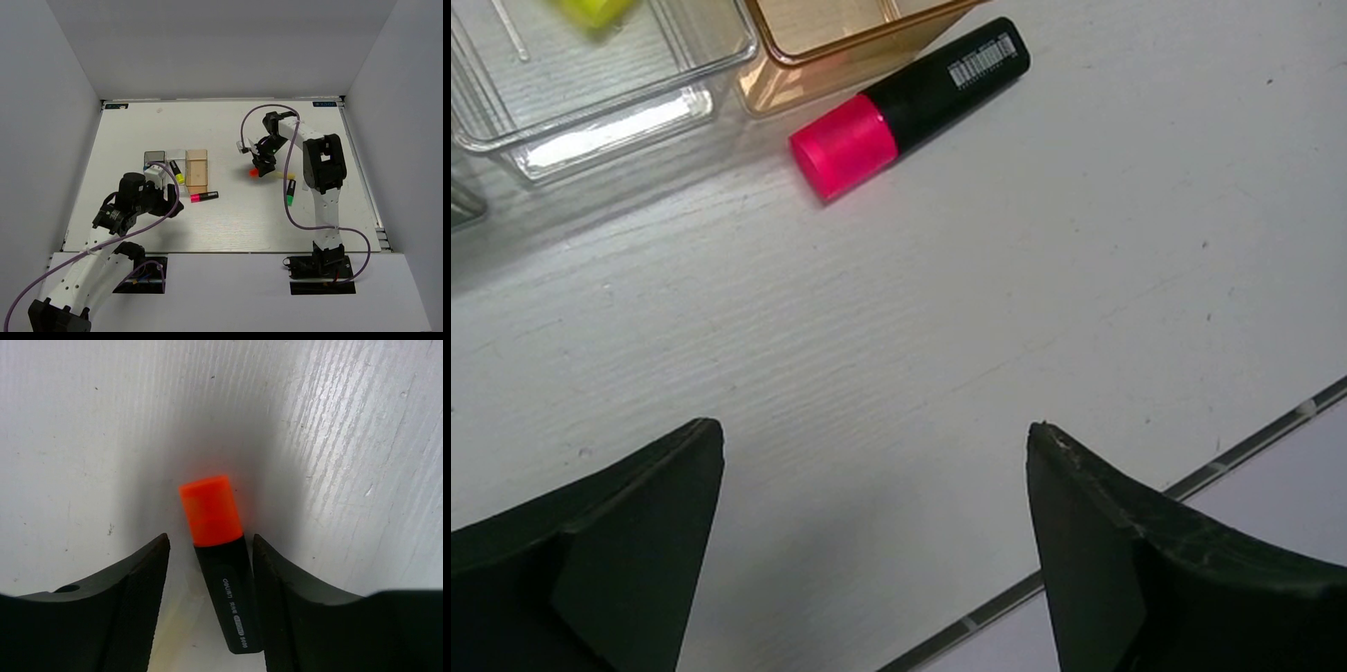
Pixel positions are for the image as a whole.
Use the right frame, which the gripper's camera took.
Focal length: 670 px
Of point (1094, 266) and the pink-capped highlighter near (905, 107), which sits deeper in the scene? Point (1094, 266)
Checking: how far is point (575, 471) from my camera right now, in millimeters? 229mm
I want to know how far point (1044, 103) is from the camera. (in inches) 11.4in
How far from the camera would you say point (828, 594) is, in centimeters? 26.3cm
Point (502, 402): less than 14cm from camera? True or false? False
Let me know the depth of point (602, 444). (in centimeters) 23.2cm
